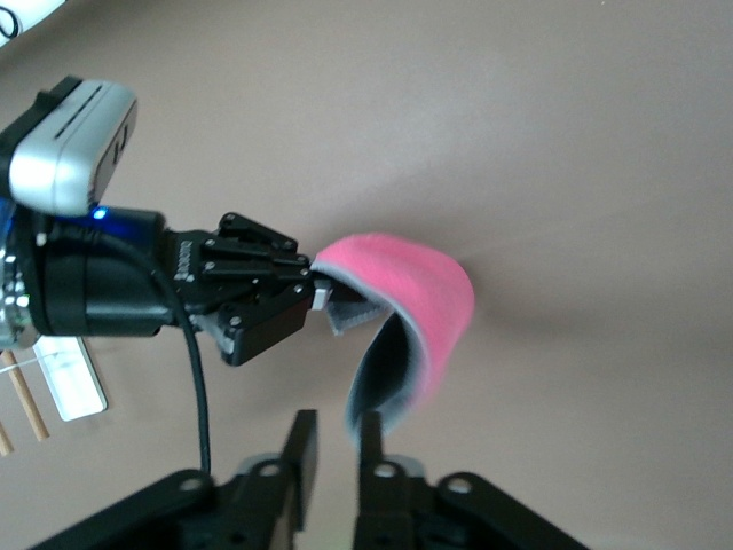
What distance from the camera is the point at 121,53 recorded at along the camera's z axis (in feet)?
2.090

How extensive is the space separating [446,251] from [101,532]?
0.483 m

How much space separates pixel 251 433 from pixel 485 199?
0.484m

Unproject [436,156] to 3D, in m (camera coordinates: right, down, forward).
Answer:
(0.080, -0.143, 0.528)

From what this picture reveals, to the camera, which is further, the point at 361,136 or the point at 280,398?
the point at 280,398

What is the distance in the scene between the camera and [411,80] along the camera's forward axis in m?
0.522

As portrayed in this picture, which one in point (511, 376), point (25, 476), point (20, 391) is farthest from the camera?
point (25, 476)

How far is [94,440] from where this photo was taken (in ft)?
2.586

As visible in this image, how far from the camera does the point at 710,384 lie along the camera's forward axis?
18.87 inches

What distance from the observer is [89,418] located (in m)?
0.783

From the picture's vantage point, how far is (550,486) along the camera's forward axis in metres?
0.549

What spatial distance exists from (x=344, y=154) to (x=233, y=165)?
165mm

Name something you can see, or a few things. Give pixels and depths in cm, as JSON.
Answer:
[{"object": "towel", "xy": [407, 316], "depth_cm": 31.1}]

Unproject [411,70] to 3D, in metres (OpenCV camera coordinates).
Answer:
(0.050, -0.243, 0.520)

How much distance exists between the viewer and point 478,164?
1.690 ft

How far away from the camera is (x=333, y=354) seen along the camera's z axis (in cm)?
61.2

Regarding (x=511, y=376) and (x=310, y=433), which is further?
(x=511, y=376)

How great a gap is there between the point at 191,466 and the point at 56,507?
361mm
